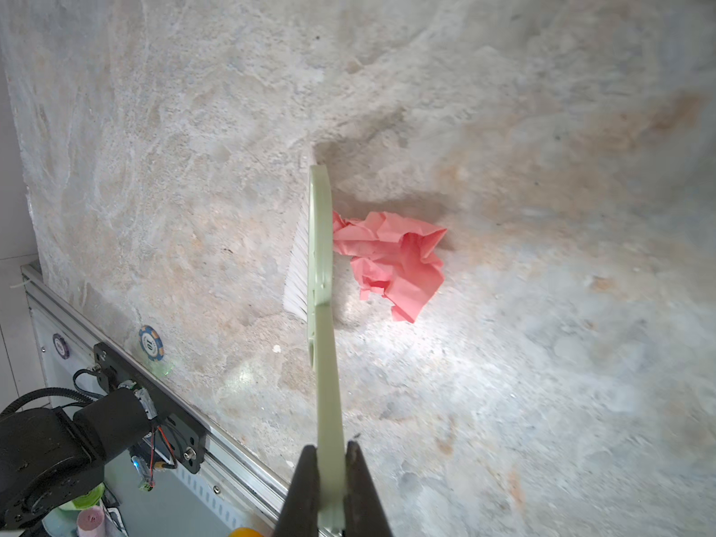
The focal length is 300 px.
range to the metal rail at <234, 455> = 11.6 in
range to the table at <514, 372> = 6.8 in
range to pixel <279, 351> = 9.4 in
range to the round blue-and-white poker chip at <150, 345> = 12.3 in
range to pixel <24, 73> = 11.7 in
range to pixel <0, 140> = 14.2 in
